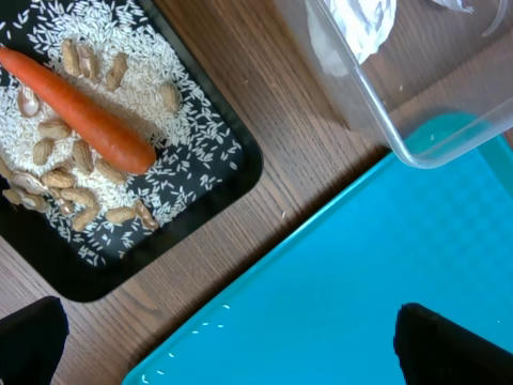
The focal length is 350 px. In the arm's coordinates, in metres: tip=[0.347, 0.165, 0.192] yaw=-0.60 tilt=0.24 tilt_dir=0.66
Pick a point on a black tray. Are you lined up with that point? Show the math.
Black tray: pixel (229, 160)
Where the gripper would land: (213, 180)
Gap right in the image: about 0.012 m
Gap up in the image: about 0.016 m
Image right, in the arm's axes = (cos(yaw), sin(yaw)) = (cos(-0.60), sin(-0.60)) = (0.825, -0.565)
Image up, in the arm's axes = (-sin(yaw), cos(yaw)) = (0.565, 0.825)
Move = gap right * image right + gap up * image up = 0.012 * (0.825, -0.565) + 0.016 * (0.565, 0.825) = (0.019, 0.006) m
Goal = tip + move = (0.347, 0.165) + (0.019, 0.006) = (0.366, 0.171) m
Distance to move = sqrt(0.019^2 + 0.006^2) = 0.01992 m
Lined up (within 0.02 m)? 0.01992 < 0.02, so yes
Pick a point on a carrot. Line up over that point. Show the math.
Carrot: pixel (76, 107)
Where the gripper would land: (213, 180)
Gap right in the image: about -0.097 m
Gap up in the image: about 0.057 m
Image right, in the arm's axes = (cos(yaw), sin(yaw)) = (cos(-0.60), sin(-0.60)) = (0.825, -0.565)
Image up, in the arm's axes = (-sin(yaw), cos(yaw)) = (0.565, 0.825)
Move = gap right * image right + gap up * image up = -0.097 * (0.825, -0.565) + 0.057 * (0.565, 0.825) = (-0.048, 0.102) m
Goal = tip + move = (0.347, 0.165) + (-0.048, 0.102) = (0.299, 0.267) m
Distance to move = sqrt((-0.048)^2 + 0.102^2) = 0.113 m
Already lined up (within 0.02 m)? 0.113 >= 0.02, so no
